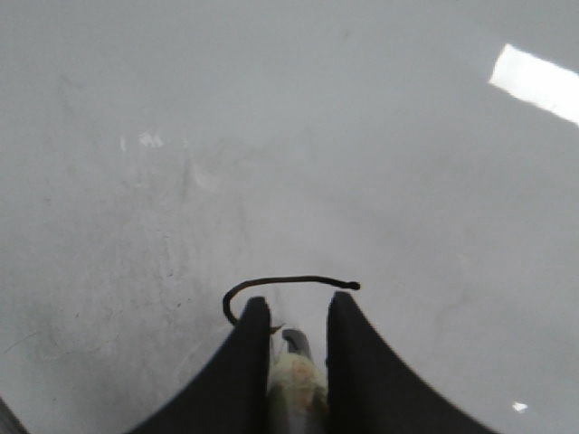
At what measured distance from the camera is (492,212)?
0.18m

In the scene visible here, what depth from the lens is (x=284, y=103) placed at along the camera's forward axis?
21.2 centimetres

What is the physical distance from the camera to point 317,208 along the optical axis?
20.1cm

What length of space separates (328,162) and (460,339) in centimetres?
9.2

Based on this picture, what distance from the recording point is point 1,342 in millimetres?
242

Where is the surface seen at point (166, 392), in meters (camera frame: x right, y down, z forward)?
(-0.060, 0.088, 0.211)

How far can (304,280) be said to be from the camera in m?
0.20

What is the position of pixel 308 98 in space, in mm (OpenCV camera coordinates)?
(7, -52, 209)

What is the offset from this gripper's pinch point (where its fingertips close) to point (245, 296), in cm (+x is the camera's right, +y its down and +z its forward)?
(-2.3, 0.9, 8.8)

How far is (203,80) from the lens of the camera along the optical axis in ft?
0.74

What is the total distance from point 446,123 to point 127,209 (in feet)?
0.53

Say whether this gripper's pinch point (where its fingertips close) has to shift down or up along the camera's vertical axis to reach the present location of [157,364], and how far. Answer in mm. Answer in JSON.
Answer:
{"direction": "down", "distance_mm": 44}

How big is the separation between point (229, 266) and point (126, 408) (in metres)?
0.09

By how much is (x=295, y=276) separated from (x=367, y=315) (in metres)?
0.04

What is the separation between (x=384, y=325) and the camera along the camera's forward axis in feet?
0.61

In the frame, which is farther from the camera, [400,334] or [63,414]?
[63,414]

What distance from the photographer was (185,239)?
0.715 ft

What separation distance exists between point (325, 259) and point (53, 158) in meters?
0.16

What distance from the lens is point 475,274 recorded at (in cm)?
17.9

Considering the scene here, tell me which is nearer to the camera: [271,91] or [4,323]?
[271,91]

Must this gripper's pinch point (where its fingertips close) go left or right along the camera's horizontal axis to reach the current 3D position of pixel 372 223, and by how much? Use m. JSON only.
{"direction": "right", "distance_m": 0.034}

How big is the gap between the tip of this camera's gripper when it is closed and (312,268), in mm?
82

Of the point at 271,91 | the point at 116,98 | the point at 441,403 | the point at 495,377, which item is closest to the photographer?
the point at 441,403

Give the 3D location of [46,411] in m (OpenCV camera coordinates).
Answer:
(-0.126, 0.104, 0.228)

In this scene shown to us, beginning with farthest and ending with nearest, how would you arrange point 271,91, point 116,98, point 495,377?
point 116,98 → point 271,91 → point 495,377

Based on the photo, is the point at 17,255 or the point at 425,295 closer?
the point at 425,295

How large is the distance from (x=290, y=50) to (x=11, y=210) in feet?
0.59
